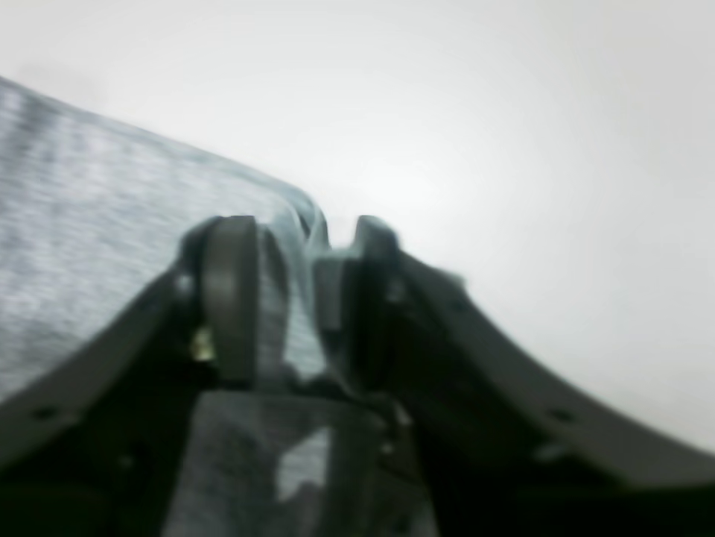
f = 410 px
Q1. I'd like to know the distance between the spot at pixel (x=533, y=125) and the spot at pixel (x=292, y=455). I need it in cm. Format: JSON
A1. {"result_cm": 10.2}

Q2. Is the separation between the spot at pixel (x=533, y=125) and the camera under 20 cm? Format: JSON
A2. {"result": true}

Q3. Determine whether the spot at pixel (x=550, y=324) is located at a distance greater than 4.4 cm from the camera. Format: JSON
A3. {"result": true}

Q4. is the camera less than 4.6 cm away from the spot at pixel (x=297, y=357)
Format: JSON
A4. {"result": false}

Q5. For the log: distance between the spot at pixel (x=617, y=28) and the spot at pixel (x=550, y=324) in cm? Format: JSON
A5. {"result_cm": 7.3}

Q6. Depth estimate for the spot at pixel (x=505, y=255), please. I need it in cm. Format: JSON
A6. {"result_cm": 10.7}

